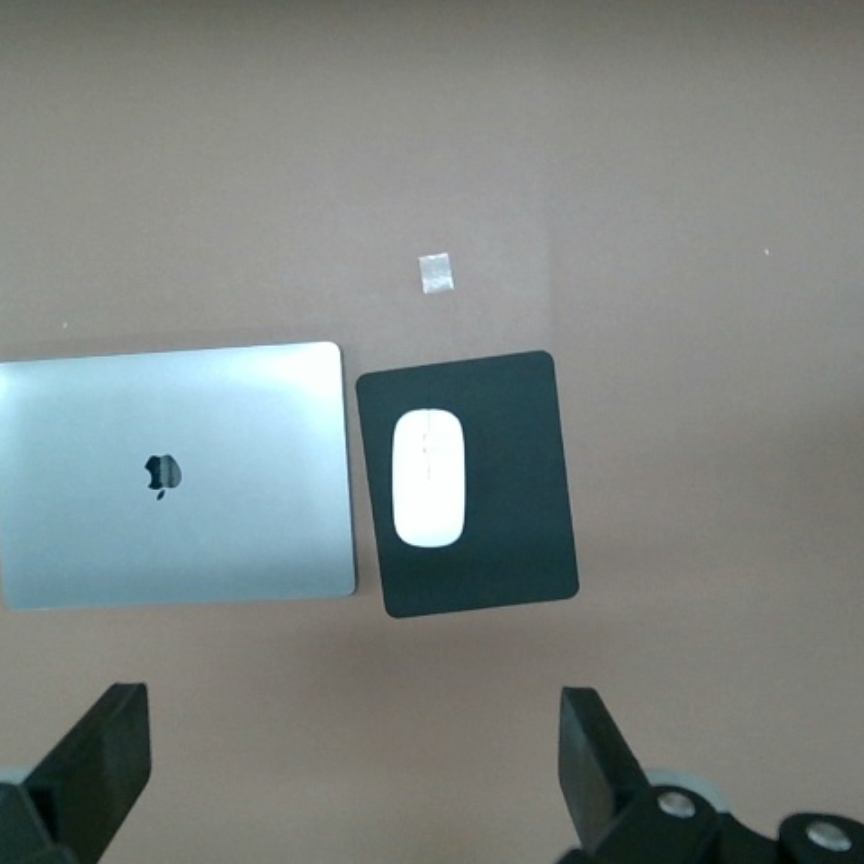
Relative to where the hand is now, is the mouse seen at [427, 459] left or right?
right

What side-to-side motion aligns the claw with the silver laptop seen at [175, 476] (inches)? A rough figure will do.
7 in left

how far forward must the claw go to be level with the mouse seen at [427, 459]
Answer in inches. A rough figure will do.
approx. 16 in

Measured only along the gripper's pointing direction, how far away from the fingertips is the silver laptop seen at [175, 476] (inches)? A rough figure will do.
approx. 16 in

